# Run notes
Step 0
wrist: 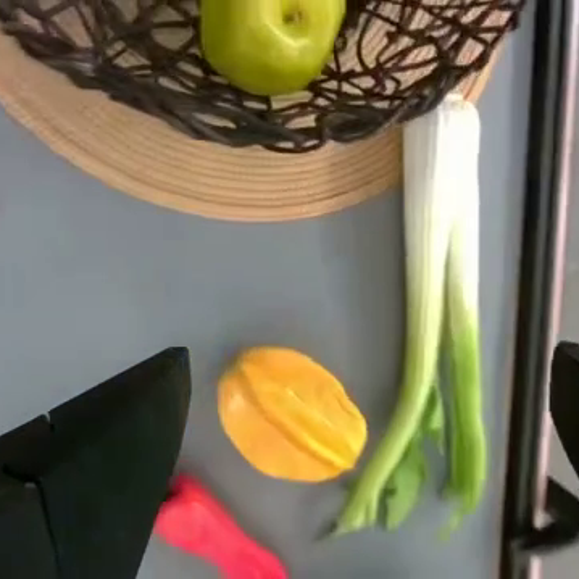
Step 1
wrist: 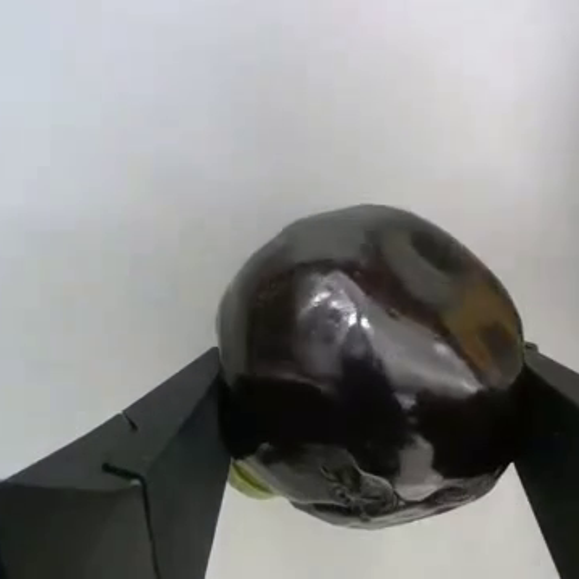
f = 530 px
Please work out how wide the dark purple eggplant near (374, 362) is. 52 mm.
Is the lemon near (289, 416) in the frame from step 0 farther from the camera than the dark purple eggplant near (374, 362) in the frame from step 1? Yes.
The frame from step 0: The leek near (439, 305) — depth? 358 mm.
